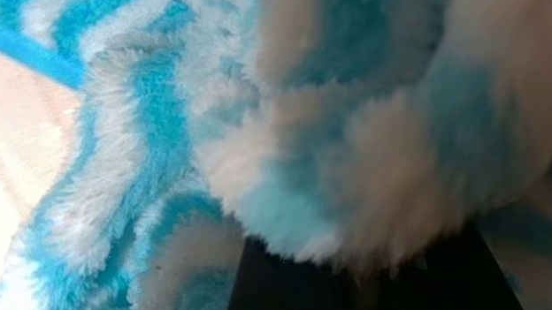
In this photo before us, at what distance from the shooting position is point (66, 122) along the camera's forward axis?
0.543 feet

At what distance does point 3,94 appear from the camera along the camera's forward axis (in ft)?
0.543

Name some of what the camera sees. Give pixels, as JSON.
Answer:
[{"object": "fluffy cloth", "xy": [352, 21]}]

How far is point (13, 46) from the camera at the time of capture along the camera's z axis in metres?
0.161

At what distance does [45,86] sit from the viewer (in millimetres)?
165
